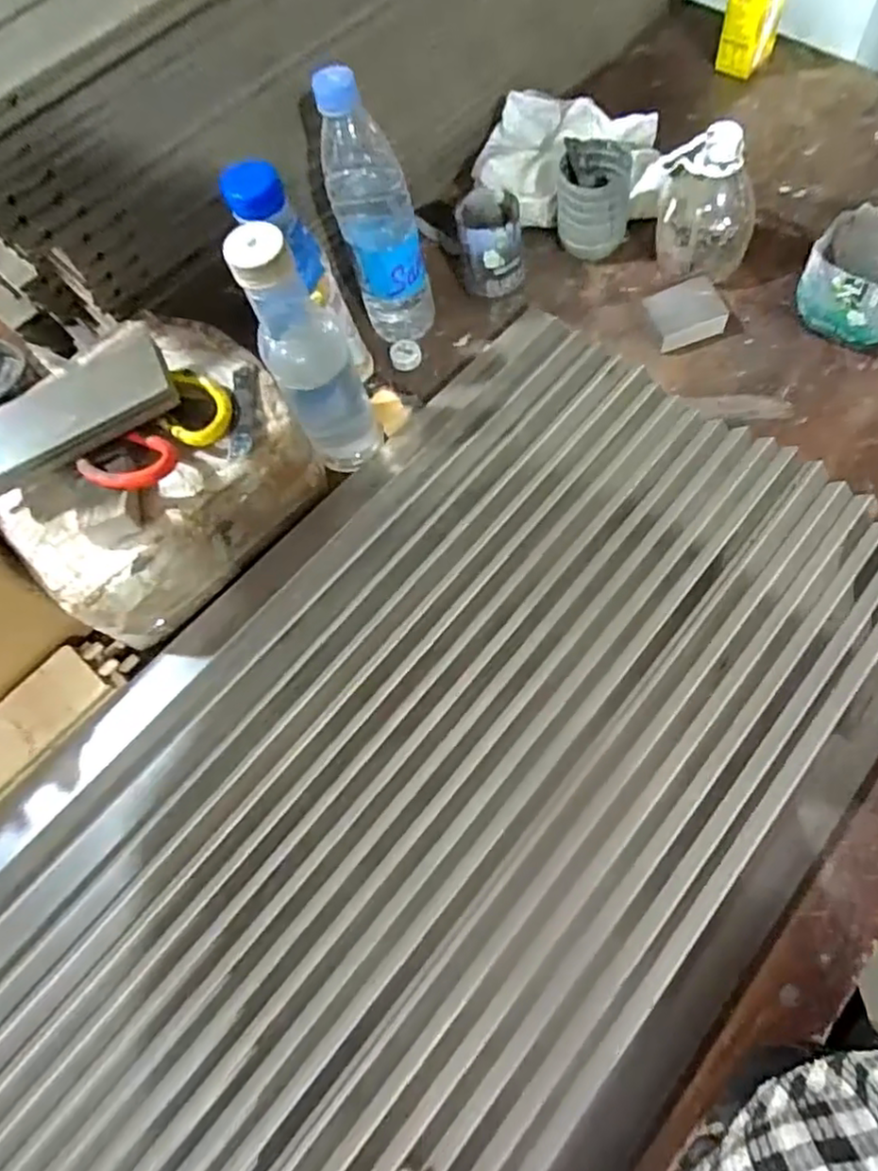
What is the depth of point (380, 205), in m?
0.510
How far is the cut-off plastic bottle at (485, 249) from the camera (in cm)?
61.1
